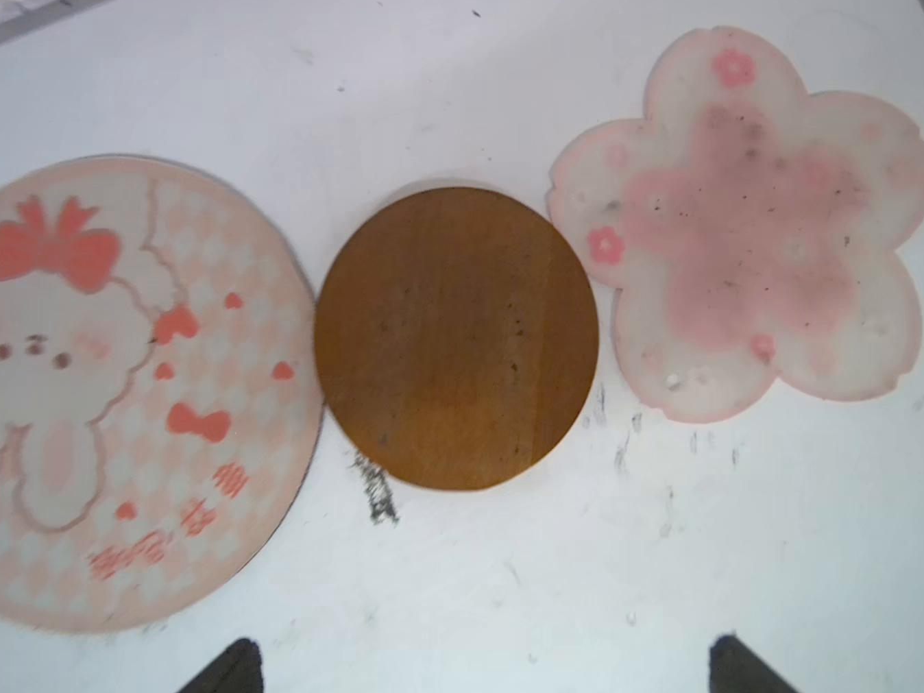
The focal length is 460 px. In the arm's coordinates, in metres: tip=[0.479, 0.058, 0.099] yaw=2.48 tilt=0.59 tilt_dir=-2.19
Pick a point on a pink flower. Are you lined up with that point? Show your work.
Pink flower: pixel (604, 241)
Going straight down, the gripper lands at: (487, 564)
Error right in the picture: about 0.048 m
Error up in the picture: about 0.119 m
Picture right, in the arm's axes = (cos(yaw), sin(yaw)) = (cos(2.48), sin(2.48)) = (-0.789, 0.614)
Picture up, in the arm's axes = (-sin(yaw), cos(yaw)) = (-0.614, -0.789)
Move = error right * picture right + error up * picture up = 0.048 * (-0.789, 0.614) + 0.119 * (-0.614, -0.789) = (-0.111, -0.064) m
New position = tip + move = (0.479, 0.058) + (-0.111, -0.064) = (0.368, -0.006) m
Distance to move = sqrt((-0.111)^2 + (-0.064)^2) = 0.128 m
Lined up (within 0.02 m)? 0.128 >= 0.02, so no
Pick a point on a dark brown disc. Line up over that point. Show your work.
Dark brown disc: pixel (457, 310)
Going straight down, the gripper lands at: (487, 564)
Error right in the picture: about -0.011 m
Error up in the picture: about 0.090 m
Picture right, in the arm's axes = (cos(yaw), sin(yaw)) = (cos(2.48), sin(2.48)) = (-0.789, 0.614)
Picture up, in the arm's axes = (-sin(yaw), cos(yaw)) = (-0.614, -0.789)
Move = error right * picture right + error up * picture up = -0.011 * (-0.789, 0.614) + 0.090 * (-0.614, -0.789) = (-0.047, -0.078) m
New position = tip + move = (0.479, 0.058) + (-0.047, -0.078) = (0.432, -0.020) m
Distance to move = sqrt((-0.047)^2 + (-0.078)^2) = 0.091 m
Lined up before moving (within 0.02 m)? 0.091 >= 0.02, so no
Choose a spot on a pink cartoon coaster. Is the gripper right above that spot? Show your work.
Pink cartoon coaster: pixel (101, 398)
Going straight down, the gripper lands at: (487, 564)
Error right in the picture: about -0.154 m
Error up in the picture: about 0.060 m
Picture right, in the arm's axes = (cos(yaw), sin(yaw)) = (cos(2.48), sin(2.48)) = (-0.789, 0.614)
Picture up, in the arm's axes = (-sin(yaw), cos(yaw)) = (-0.614, -0.789)
Move = error right * picture right + error up * picture up = -0.154 * (-0.789, 0.614) + 0.060 * (-0.614, -0.789) = (0.085, -0.142) m
New position = tip + move = (0.479, 0.058) + (0.085, -0.142) = (0.564, -0.084) m
Distance to move = sqrt(0.085^2 + (-0.142)^2) = 0.165 m
Lined up (within 0.02 m)? 0.165 >= 0.02, so no
